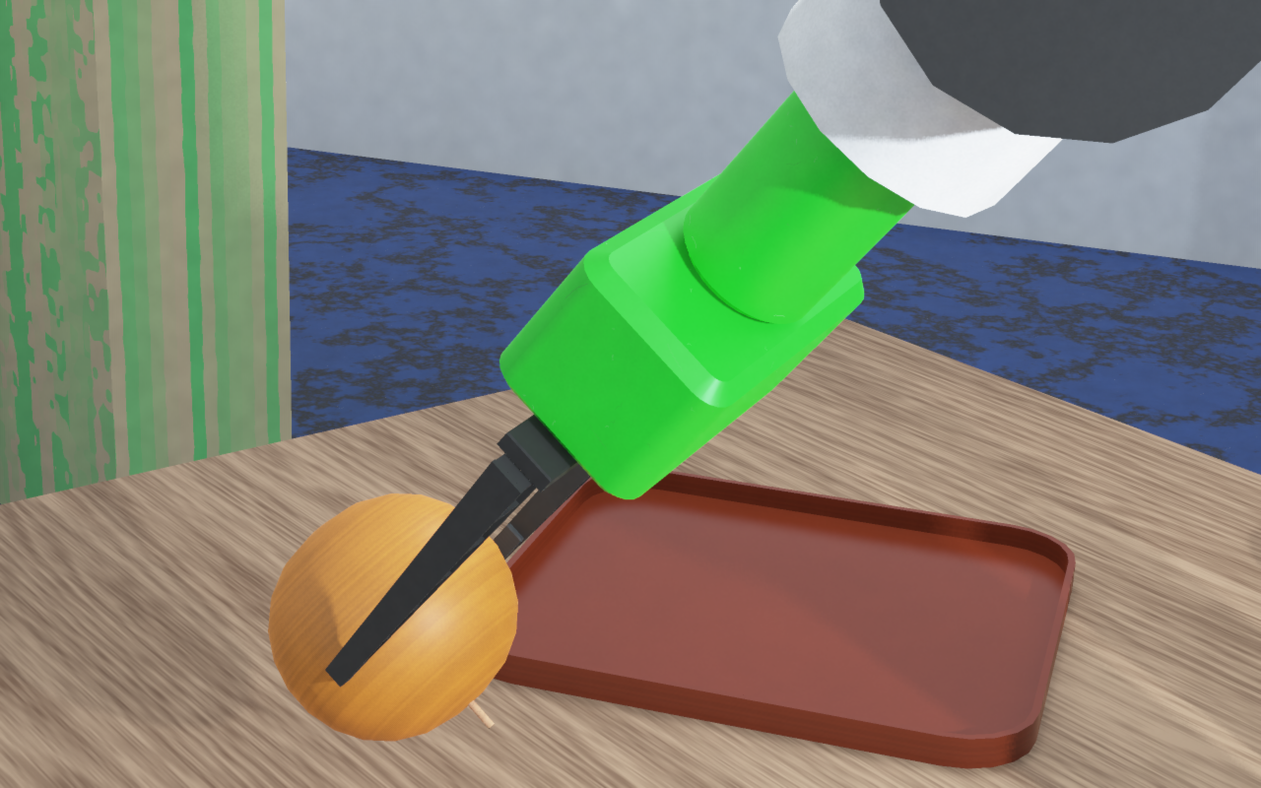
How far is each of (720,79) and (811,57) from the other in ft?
11.74

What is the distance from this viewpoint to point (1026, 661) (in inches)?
32.02

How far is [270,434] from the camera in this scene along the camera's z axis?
7.521 feet

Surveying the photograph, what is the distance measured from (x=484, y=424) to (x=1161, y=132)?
2955 mm

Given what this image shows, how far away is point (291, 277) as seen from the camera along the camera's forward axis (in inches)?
135.77

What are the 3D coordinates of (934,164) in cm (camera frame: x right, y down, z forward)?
(7.0, -5.3, 45.7)

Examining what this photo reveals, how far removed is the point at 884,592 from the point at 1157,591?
0.13m

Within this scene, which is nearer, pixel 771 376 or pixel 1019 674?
pixel 771 376

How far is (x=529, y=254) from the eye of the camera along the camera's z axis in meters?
3.65

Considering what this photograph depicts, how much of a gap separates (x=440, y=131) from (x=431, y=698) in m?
3.68

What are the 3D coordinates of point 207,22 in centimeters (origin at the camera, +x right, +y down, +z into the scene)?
(-44.6, -39.2, 208.8)

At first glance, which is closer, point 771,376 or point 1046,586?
point 771,376

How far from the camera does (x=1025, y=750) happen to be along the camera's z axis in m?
0.75

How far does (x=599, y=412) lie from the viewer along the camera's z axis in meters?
0.51

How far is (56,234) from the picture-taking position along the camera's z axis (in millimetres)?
2185

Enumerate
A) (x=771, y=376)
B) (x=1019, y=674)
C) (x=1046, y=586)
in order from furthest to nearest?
(x=1046, y=586) > (x=1019, y=674) > (x=771, y=376)

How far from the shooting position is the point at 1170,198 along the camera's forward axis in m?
3.78
